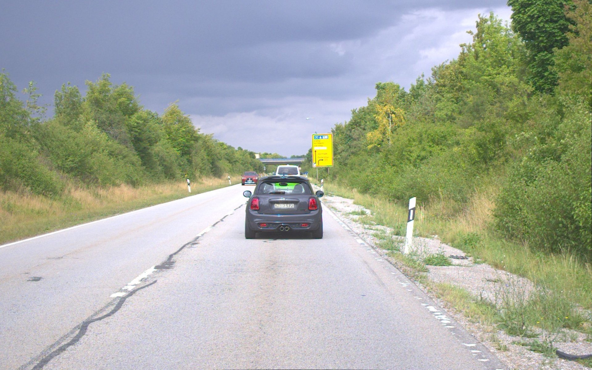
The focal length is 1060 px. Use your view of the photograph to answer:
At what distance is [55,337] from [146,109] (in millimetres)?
69768

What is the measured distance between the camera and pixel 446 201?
121 ft

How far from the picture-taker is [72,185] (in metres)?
45.4

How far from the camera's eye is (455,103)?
51035mm

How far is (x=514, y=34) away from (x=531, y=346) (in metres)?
40.1

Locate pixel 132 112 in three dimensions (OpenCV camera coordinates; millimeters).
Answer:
(-11505, -4850, 75040)

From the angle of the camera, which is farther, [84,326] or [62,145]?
[62,145]

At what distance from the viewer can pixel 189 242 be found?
2211 centimetres

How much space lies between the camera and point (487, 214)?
1132 inches

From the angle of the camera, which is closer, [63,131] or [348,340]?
[348,340]

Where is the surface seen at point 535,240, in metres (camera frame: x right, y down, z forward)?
(5.00, 1.21, 21.89)

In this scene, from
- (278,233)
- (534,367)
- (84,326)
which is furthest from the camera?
(278,233)

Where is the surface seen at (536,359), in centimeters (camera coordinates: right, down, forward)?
(196, 144, 856)

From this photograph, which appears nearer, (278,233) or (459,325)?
(459,325)

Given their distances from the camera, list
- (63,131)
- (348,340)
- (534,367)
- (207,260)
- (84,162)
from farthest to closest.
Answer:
(63,131)
(84,162)
(207,260)
(348,340)
(534,367)

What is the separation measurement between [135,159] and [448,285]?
58247 millimetres

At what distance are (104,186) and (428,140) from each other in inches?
645

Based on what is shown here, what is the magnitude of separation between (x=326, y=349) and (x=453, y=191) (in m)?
26.1

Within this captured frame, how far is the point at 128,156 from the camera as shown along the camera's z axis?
71200 millimetres

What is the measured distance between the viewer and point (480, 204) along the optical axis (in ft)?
102

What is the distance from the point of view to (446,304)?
12.1 m

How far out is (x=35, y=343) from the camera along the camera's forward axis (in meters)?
9.24

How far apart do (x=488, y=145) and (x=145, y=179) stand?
36733 mm
